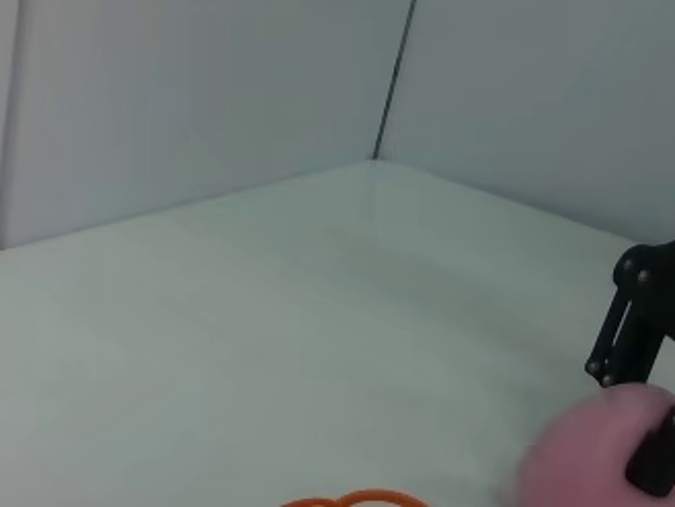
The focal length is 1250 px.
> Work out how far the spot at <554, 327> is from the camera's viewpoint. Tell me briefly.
About 63.6 cm from the camera.
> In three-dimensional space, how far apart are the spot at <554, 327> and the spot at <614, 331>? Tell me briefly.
Roughly 18.9 cm in a straight line.
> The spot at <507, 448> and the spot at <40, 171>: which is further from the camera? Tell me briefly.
The spot at <40, 171>, I'd say.
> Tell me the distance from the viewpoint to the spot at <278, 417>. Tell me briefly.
Depth: 47.1 cm.
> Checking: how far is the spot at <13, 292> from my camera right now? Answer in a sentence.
The depth is 52.8 cm.
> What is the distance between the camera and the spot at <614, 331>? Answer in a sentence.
It's about 44.7 cm away.
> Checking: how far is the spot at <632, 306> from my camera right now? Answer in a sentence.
Its depth is about 42.7 cm.
